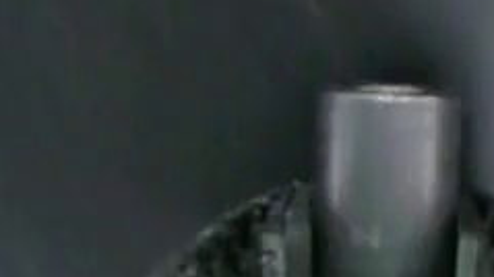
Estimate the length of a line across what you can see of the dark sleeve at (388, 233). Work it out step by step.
Physical span: about 1.8 cm
Edge pixels: (316, 230), (452, 237)
Apparent span = sqrt((452 - 316)^2 + (237 - 230)^2) = 136 px
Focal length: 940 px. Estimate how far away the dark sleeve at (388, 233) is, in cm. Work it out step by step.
Depth = focal length * physical span / apparent span = 940 * 1.8 / 136 = 12.4 cm
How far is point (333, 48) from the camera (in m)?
0.143
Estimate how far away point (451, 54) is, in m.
0.141
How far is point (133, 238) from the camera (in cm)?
15.5
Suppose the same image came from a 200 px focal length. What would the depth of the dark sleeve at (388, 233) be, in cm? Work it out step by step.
Depth = focal length * physical span / apparent span = 200 * 1.8 / 136 = 2.6 cm
